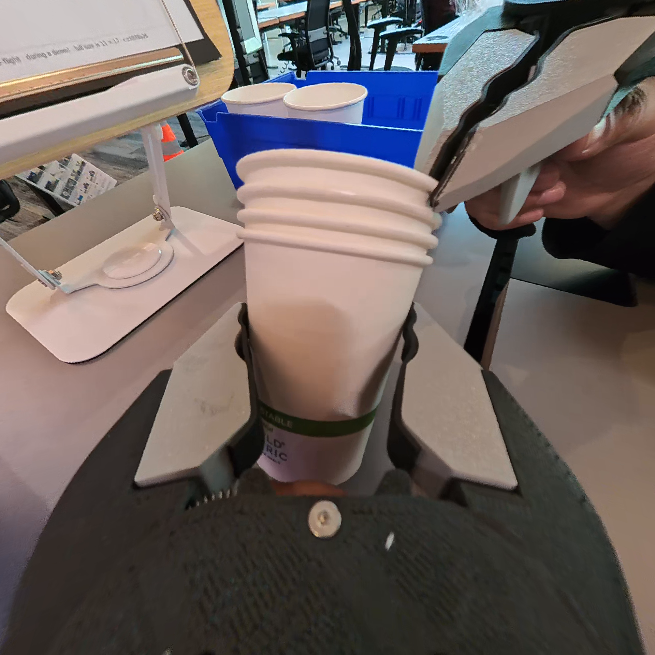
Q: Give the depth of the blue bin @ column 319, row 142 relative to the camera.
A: 28.5 centimeters.
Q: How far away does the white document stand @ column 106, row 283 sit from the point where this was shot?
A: 28.9 centimeters.
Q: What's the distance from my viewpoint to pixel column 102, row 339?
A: 24.8 centimeters.
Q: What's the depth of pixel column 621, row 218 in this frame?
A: 19.9 centimeters.
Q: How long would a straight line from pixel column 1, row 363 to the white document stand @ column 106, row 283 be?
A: 10.7 centimeters.
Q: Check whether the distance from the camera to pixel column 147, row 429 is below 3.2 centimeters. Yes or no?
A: No.
